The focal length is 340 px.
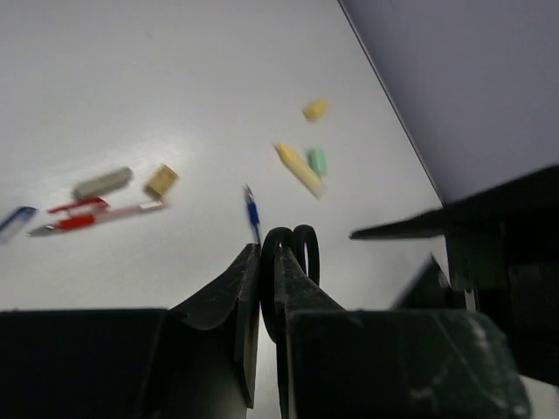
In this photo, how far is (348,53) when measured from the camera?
2.231ft

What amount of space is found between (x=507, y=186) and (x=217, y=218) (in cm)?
30.5

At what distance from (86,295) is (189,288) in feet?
0.328

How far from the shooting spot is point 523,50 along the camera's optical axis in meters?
0.590

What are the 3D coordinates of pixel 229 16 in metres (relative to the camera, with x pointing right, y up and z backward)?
(-0.080, 0.300, -0.513)

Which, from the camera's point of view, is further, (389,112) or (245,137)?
(389,112)

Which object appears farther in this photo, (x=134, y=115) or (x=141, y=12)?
(x=141, y=12)

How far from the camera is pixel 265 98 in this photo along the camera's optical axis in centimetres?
51.3

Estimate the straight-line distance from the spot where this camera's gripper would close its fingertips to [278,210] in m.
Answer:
0.324

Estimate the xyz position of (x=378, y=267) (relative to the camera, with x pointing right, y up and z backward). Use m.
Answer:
(0.160, -0.088, -0.566)

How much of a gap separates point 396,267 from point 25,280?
51.7 cm

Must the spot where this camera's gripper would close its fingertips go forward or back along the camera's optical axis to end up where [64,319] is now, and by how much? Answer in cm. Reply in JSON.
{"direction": "back", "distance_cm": 11.6}

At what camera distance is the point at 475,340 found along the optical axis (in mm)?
32

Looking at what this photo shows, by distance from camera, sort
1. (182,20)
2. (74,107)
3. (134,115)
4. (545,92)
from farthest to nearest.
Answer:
(545,92) > (182,20) > (134,115) > (74,107)

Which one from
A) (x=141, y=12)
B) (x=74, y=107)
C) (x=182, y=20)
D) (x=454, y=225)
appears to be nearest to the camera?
(x=454, y=225)

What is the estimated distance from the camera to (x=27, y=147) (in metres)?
0.317

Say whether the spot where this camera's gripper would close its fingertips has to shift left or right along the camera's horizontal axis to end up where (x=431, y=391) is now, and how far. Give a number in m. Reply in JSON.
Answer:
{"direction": "right", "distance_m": 0.019}

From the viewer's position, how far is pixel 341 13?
0.704 metres

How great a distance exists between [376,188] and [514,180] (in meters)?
0.428

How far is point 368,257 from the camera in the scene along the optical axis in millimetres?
556

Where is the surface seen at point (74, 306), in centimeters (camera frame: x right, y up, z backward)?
(-18.6, -8.3, -30.3)

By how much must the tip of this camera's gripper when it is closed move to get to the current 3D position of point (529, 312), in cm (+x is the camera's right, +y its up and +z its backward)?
(14.1, -3.7, -3.4)

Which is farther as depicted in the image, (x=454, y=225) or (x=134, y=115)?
(x=134, y=115)

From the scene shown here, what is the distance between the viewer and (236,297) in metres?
0.088

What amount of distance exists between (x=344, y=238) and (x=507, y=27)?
474 millimetres

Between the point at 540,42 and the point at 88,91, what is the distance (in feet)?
2.282

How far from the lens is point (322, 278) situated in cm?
48.9
